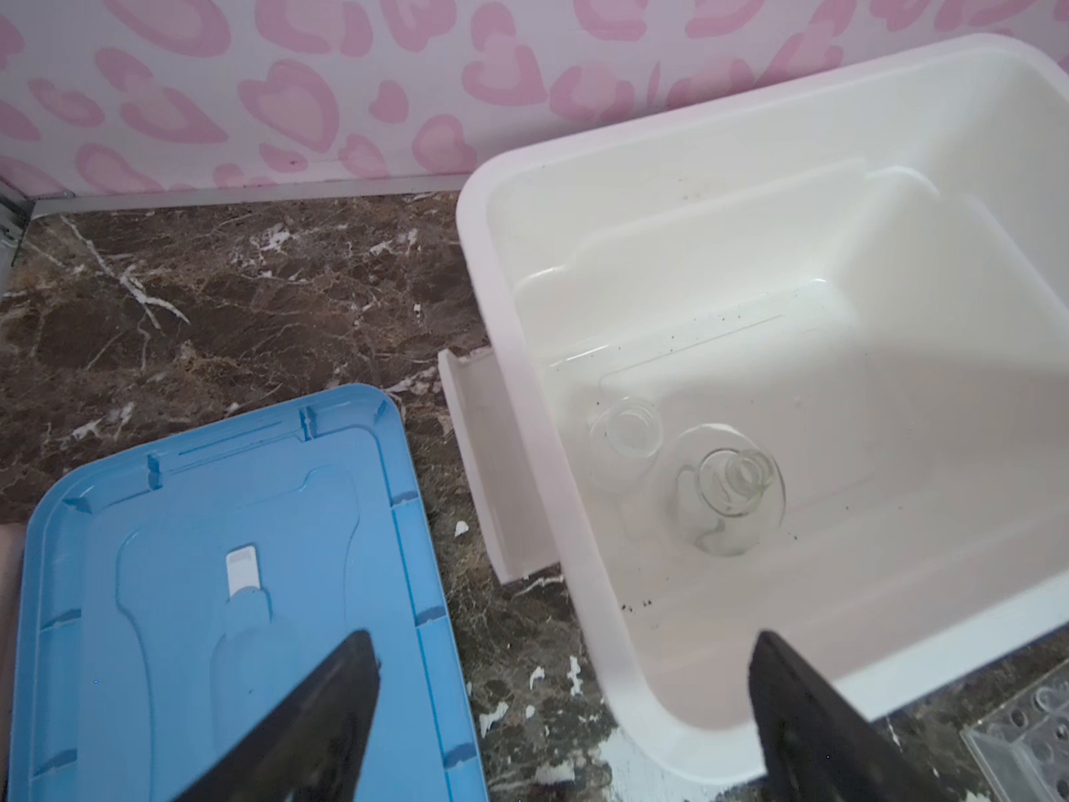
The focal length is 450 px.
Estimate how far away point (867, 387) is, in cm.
35.6
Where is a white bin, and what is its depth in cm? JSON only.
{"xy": [880, 262], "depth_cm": 34.3}
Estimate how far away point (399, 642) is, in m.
0.286
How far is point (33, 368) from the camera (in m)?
0.348
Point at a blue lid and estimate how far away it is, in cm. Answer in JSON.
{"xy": [230, 544], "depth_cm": 30.4}
